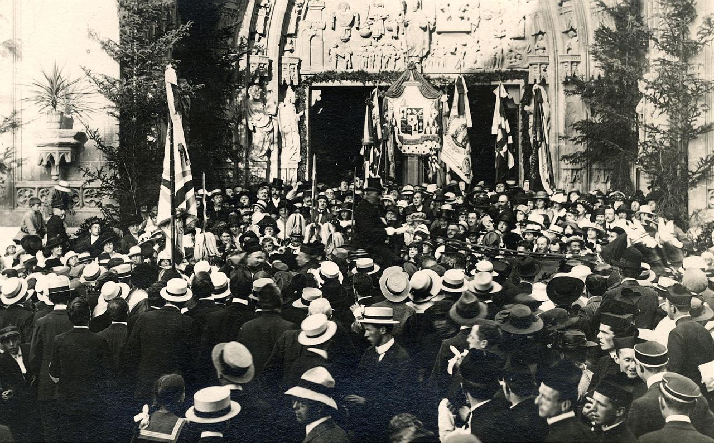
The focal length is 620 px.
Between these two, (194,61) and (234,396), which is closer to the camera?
(234,396)

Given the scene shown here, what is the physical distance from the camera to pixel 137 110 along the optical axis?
10.8 m

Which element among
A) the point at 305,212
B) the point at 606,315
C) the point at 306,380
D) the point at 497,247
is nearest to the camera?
the point at 306,380

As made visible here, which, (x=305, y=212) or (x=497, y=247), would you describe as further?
(x=305, y=212)

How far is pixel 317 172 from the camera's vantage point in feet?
42.7

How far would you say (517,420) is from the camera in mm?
5531

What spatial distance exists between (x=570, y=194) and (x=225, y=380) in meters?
8.21

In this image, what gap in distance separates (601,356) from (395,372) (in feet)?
7.04

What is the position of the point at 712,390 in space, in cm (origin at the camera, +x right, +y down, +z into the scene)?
(393, 187, 687)

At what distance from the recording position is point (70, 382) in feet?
20.9

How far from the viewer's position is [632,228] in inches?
416

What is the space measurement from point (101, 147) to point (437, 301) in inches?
269

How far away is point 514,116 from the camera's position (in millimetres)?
12953

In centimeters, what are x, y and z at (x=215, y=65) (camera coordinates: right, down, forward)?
(-285, -312, 1245)

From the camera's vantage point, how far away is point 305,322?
6113 millimetres

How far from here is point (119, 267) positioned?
329 inches

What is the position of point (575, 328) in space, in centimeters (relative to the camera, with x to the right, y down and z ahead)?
(232, 113, 660)

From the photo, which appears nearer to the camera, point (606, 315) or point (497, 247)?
point (606, 315)

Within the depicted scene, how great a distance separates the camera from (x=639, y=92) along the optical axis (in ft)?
38.5

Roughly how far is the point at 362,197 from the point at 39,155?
18.1ft

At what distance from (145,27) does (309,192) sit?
4.21 metres

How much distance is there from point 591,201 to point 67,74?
31.5 ft

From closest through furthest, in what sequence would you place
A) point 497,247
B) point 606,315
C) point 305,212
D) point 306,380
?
point 306,380, point 606,315, point 497,247, point 305,212
